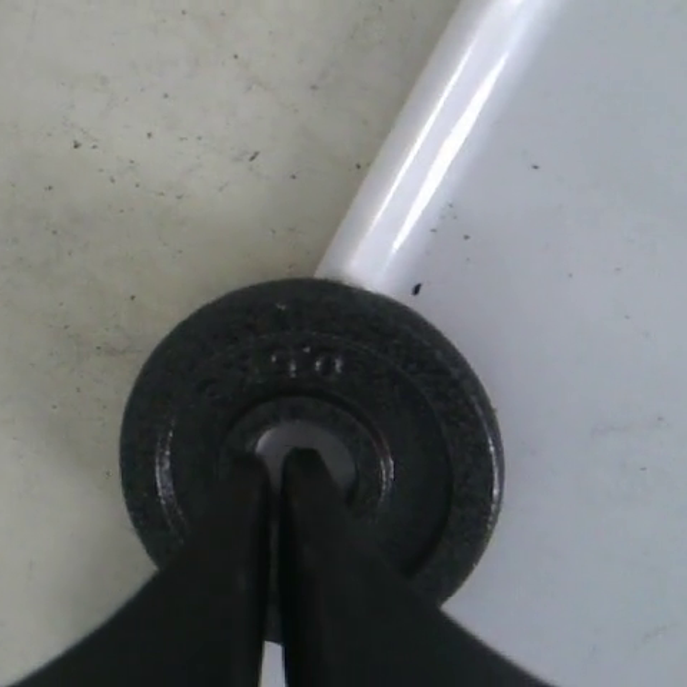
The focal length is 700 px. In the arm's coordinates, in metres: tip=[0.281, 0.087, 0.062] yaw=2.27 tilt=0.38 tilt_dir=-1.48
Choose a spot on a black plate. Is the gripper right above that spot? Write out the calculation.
Black plate: at (392, 388)
Going straight down, the gripper lands at: (329, 423)
Error right in the image ≈ 0.014 m
Error up in the image ≈ 0.009 m
Image right, in the arm's axes = (cos(yaw), sin(yaw)) = (cos(2.27), sin(2.27)) = (-0.644, 0.765)
Image up, in the arm's axes = (-sin(yaw), cos(yaw)) = (-0.765, -0.644)
Move = error right × image right + error up × image up = 0.014 × (-0.644, 0.765) + 0.009 × (-0.765, -0.644) = (-0.016, 0.005) m
Target = tip + move = (0.281, 0.087) + (-0.016, 0.005) = (0.265, 0.092) m
Length of the move = √((-0.016)² + 0.005²) = 0.017 m
Lined up (within 0.02 m)? 0.017 < 0.02, so yes
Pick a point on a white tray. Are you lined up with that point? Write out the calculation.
White tray: at (621, 258)
Going straight down, the gripper lands at: (329, 423)
Error right in the image ≈ 0.062 m
Error up in the image ≈ 0.039 m
Image right, in the arm's axes = (cos(yaw), sin(yaw)) = (cos(2.27), sin(2.27)) = (-0.644, 0.765)
Image up, in the arm's axes = (-sin(yaw), cos(yaw)) = (-0.765, -0.644)
Move = error right × image right + error up × image up = 0.062 × (-0.644, 0.765) + 0.039 × (-0.765, -0.644) = (-0.070, 0.022) m
Target = tip + move = (0.281, 0.087) + (-0.070, 0.022) = (0.211, 0.109) m
Length of the move = √((-0.070)² + 0.022²) = 0.073 m
Lined up (within 0.02 m)? 0.073 ≥ 0.02, so no
